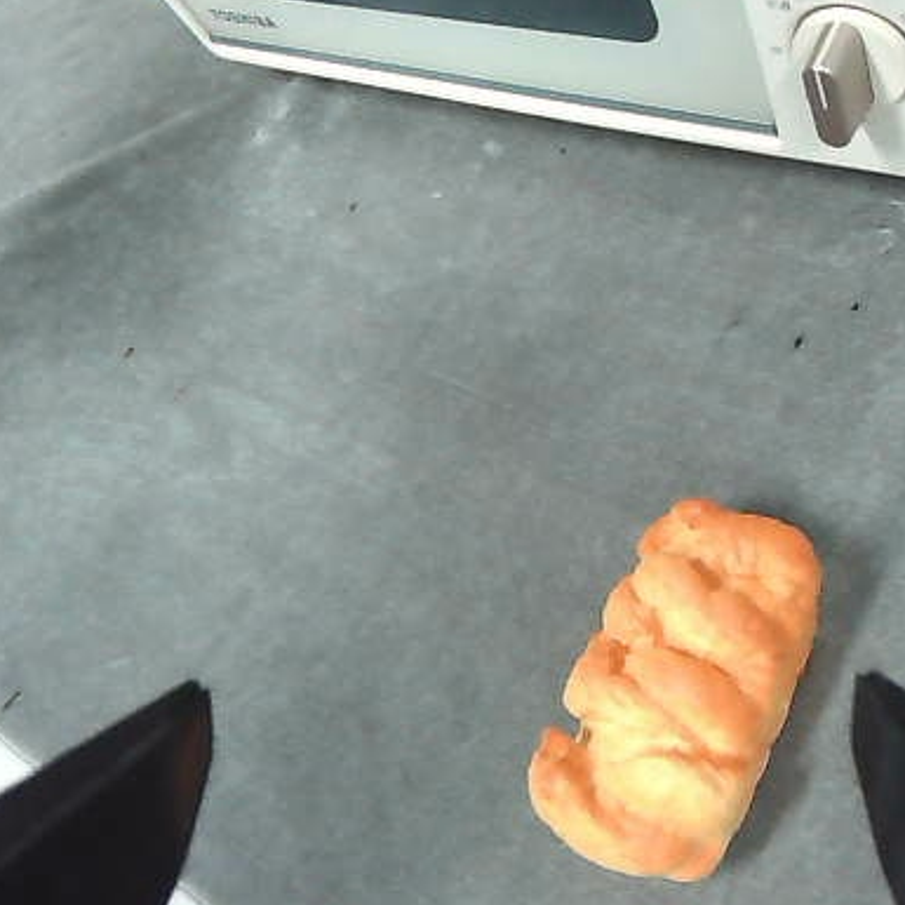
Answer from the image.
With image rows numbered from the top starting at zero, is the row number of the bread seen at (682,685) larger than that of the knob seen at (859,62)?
yes
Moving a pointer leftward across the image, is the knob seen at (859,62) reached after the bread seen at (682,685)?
no
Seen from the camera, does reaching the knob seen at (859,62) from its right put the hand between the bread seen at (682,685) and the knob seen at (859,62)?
no
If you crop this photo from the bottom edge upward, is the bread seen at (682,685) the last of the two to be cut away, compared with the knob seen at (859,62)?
no
